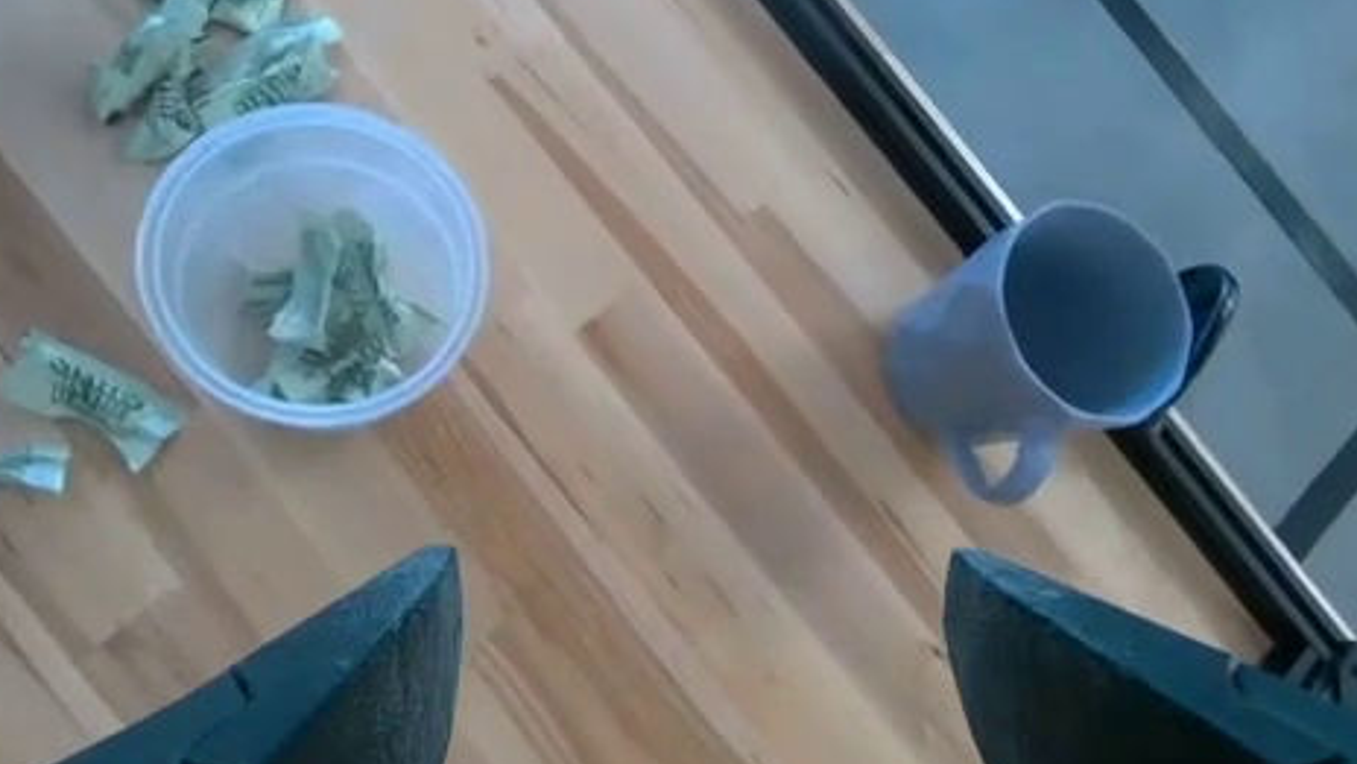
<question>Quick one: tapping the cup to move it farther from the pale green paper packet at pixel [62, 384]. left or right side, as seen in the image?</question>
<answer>left</answer>
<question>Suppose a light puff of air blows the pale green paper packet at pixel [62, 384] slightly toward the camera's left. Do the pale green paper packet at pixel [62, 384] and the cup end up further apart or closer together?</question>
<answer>further apart</answer>
